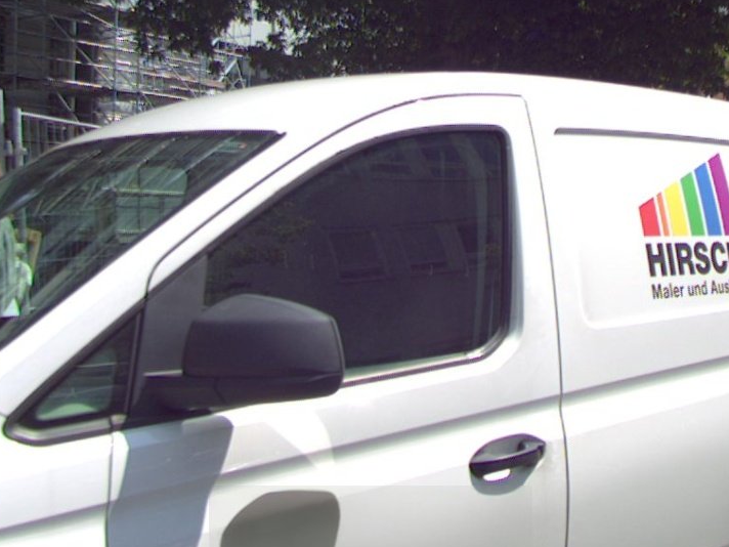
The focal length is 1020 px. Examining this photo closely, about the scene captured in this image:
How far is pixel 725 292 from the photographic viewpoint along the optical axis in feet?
9.35

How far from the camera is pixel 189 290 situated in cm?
354

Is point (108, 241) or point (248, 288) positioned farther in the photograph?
point (248, 288)

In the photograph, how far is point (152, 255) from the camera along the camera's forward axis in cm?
182

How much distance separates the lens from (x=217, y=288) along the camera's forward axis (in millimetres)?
3528

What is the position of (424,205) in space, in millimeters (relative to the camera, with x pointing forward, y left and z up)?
(2290, -139, 149)

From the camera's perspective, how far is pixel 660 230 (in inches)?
107

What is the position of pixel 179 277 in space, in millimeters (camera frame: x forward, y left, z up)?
(3509, 624, -9)

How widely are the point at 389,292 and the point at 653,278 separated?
72 cm

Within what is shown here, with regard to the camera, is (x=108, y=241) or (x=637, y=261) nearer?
(x=108, y=241)

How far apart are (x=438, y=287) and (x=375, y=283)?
392 millimetres

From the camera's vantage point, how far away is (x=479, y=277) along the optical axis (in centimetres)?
244

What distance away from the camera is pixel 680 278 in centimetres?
272

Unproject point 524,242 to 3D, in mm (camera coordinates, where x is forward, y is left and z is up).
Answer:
(2323, -371, 70)

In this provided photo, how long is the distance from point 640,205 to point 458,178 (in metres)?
0.55

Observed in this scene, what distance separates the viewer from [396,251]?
2.40 meters

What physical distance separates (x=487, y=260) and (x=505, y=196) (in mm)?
158

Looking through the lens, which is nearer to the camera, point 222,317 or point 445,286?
point 445,286

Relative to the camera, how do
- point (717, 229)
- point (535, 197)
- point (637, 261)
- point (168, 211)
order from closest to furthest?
1. point (168, 211)
2. point (535, 197)
3. point (637, 261)
4. point (717, 229)

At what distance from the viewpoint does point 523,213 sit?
91.7 inches

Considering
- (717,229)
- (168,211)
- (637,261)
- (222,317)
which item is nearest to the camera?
(168,211)

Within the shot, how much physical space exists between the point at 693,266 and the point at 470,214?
28.0 inches

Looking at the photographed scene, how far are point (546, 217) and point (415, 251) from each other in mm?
445
